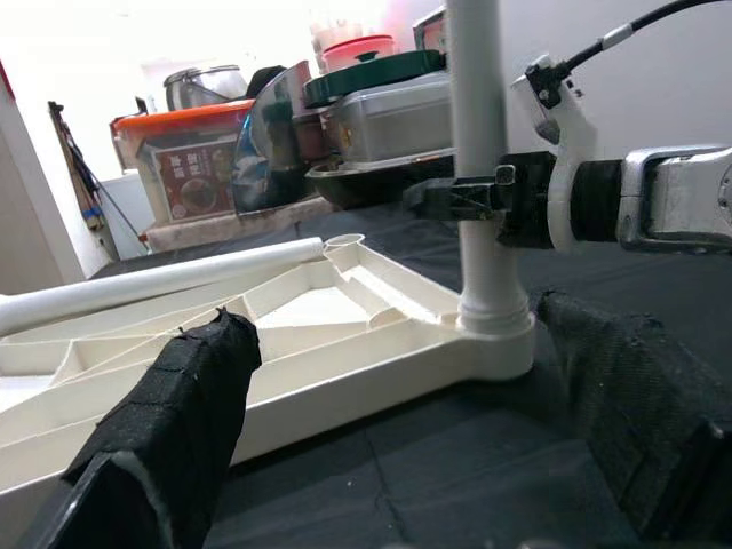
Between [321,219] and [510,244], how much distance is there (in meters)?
0.66

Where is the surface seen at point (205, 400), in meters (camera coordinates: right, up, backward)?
(-0.028, -0.021, -0.079)

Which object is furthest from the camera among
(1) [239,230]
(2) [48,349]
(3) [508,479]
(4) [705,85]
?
(1) [239,230]

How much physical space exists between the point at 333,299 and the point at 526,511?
1.008 feet

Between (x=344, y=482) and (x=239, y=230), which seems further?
(x=239, y=230)

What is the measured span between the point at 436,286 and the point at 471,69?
169 millimetres

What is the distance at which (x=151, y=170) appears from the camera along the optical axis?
1.12 m

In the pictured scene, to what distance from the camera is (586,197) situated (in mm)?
238

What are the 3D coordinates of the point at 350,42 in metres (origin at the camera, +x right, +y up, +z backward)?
(-0.051, 0.528, -1.052)

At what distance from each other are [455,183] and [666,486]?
0.23 metres

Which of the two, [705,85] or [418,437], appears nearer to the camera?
[418,437]

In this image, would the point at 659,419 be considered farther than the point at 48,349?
No

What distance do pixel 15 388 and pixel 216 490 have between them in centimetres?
40.6

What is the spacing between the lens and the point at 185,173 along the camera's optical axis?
1133mm

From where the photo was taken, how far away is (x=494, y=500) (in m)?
0.20

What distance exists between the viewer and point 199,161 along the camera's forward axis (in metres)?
1.13

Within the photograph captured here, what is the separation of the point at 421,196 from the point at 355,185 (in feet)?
2.07

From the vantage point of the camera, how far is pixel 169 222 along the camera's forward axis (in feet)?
3.80

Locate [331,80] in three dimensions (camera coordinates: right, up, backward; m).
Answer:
(-0.080, 0.373, -0.889)

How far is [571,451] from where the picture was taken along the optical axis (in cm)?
22.6

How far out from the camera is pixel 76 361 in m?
0.36

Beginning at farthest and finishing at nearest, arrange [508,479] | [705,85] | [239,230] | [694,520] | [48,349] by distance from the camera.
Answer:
[239,230]
[705,85]
[48,349]
[508,479]
[694,520]

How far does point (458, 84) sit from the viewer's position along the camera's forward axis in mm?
264
